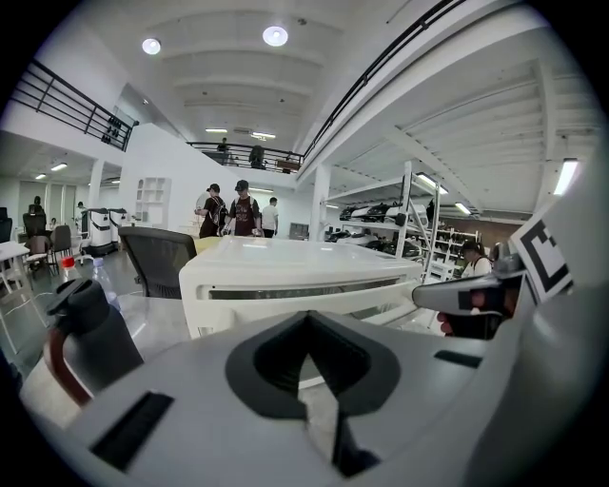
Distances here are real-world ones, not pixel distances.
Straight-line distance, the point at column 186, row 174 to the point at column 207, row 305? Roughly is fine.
4.1 m

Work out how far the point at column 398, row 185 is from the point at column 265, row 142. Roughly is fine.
5.6 m

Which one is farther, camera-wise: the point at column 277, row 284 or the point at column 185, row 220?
the point at column 185, row 220

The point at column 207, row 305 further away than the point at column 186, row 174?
no

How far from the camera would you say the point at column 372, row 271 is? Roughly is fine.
0.2 m

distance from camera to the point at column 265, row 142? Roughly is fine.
5.0 m

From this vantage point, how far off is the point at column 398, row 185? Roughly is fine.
1.2 m

